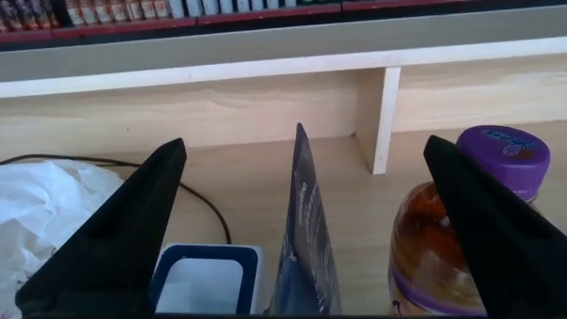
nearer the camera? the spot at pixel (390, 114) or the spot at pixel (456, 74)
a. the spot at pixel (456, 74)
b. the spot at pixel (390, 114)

b. the spot at pixel (390, 114)

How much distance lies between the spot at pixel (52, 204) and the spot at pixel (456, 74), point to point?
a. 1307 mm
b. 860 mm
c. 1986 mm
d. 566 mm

d. 566 mm

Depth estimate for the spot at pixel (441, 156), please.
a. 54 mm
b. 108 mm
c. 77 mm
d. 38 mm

b. 108 mm

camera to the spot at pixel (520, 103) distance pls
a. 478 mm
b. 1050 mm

a. 478 mm

